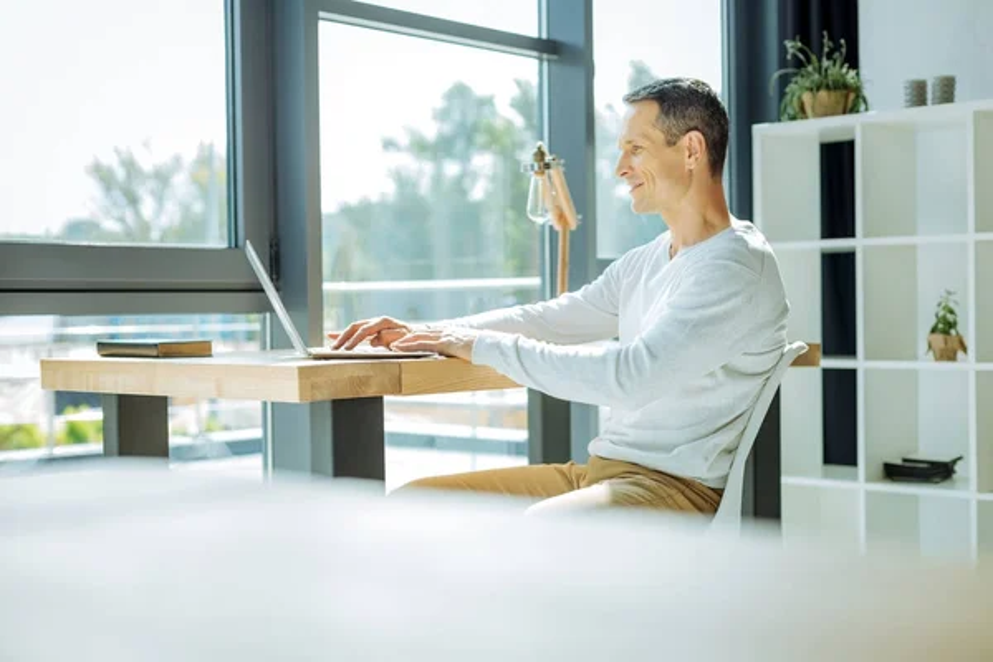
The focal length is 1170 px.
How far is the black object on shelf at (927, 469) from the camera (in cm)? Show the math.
Edge pixels: (882, 472), (955, 469)
True span ≈ 22.3 cm
Span in pixels = sqrt((955 - 882)^2 + (472 - 469)^2) = 73 px
Depth = focal length * true span / span in pixels = 1170 * 22.3 / 73 = 357.4 cm
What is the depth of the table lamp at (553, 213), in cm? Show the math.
Edge pixels: (531, 158), (568, 288)
True span ≈ 34.8 cm
Span in pixels = sqrt((568 - 531)^2 + (288 - 158)^2) = 135 px
Depth = focal length * true span / span in pixels = 1170 * 34.8 / 135 = 301.6 cm
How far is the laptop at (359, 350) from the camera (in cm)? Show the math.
Edge pixels: (244, 242), (430, 358)
True span ≈ 34.9 cm
Span in pixels = sqrt((430 - 244)^2 + (358 - 242)^2) = 219 px
Depth = focal length * true span / span in pixels = 1170 * 34.9 / 219 = 186.5 cm
